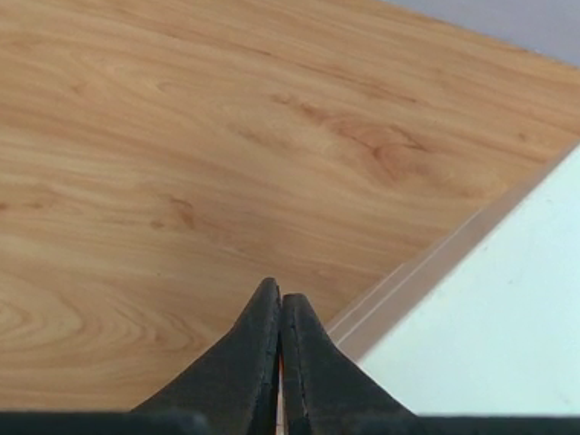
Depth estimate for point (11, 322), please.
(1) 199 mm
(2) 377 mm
(2) 377 mm
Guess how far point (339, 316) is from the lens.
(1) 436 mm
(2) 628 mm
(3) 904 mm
(1) 436 mm
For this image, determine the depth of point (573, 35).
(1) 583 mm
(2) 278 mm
(1) 583 mm
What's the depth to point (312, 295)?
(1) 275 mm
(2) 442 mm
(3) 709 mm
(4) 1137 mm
(2) 442 mm
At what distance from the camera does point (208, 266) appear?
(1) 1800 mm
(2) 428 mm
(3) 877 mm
(2) 428 mm
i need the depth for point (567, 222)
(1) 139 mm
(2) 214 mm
(2) 214 mm
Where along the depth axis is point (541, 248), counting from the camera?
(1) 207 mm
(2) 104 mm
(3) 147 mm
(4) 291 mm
(1) 207 mm
